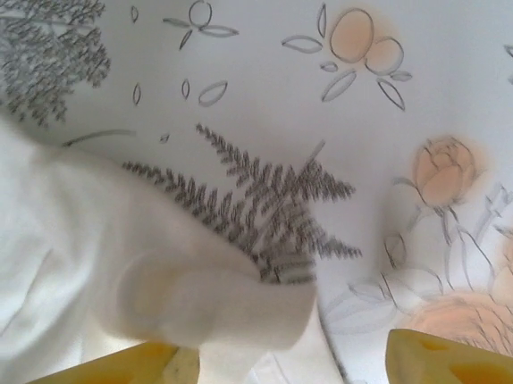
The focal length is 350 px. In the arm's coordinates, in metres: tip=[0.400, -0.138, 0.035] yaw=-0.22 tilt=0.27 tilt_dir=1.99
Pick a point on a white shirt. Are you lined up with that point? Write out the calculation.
White shirt: at (206, 304)
Where the gripper would land: (301, 316)
Gap right in the image: about -0.029 m
Gap up in the image: about 0.005 m
Image right, in the arm's axes = (cos(yaw), sin(yaw)) = (cos(-0.22), sin(-0.22)) = (0.976, -0.218)
Image up, in the arm's axes = (-sin(yaw), cos(yaw)) = (0.218, 0.976)
Move = gap right * image right + gap up * image up = -0.029 * (0.976, -0.218) + 0.005 * (0.218, 0.976) = (-0.027, 0.011) m
New position = tip + move = (0.400, -0.138) + (-0.027, 0.011) = (0.373, -0.127) m
Length of the move = sqrt((-0.027)^2 + 0.011^2) = 0.029 m
Lined up (within 0.02 m)? 0.029 >= 0.02, so no
